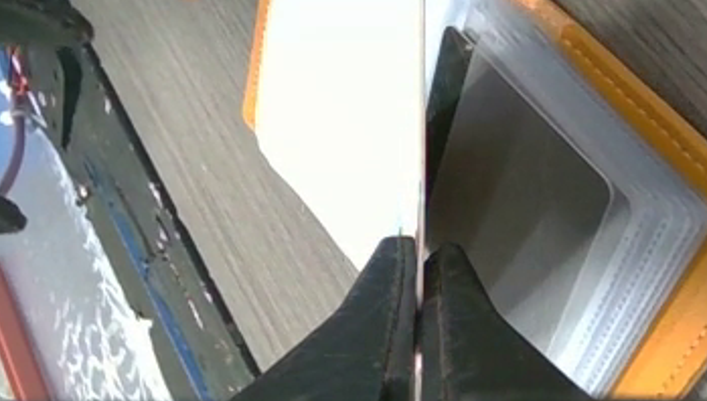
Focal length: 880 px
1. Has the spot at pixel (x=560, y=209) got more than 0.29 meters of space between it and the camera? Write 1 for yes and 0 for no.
0
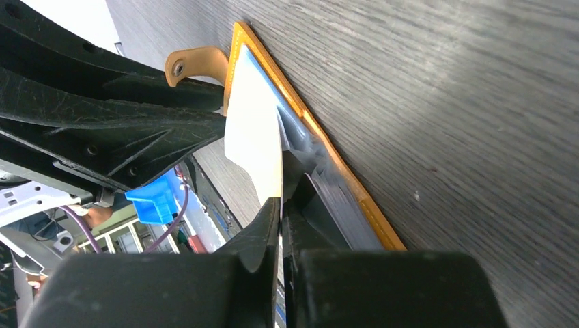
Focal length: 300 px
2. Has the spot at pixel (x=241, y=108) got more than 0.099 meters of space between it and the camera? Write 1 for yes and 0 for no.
1
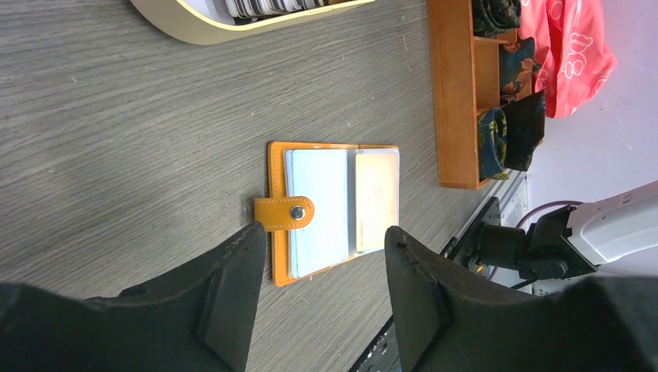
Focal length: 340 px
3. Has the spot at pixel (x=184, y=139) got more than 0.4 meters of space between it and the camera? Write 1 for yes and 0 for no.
0
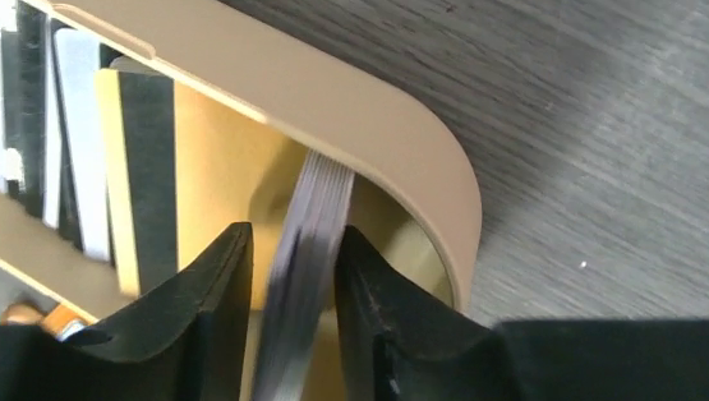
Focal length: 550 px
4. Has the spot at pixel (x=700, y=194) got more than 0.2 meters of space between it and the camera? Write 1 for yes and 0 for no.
0
